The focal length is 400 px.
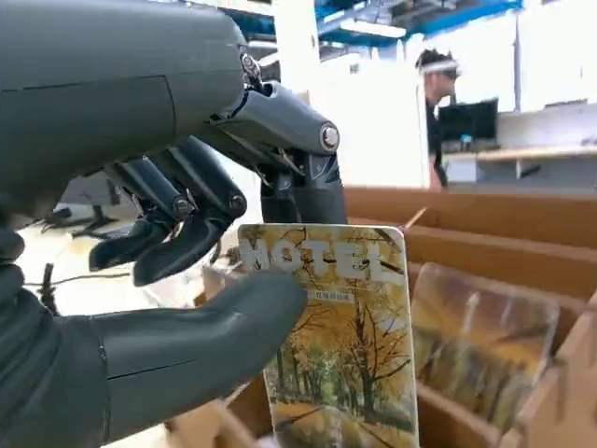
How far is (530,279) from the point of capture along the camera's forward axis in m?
0.181

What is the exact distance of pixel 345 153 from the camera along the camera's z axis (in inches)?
19.83

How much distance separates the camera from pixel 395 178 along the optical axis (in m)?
0.564

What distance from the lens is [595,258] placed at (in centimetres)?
16.4

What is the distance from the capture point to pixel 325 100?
18.53 inches

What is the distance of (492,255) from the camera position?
0.195m

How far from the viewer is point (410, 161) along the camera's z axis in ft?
1.900

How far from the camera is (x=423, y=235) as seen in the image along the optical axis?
224mm
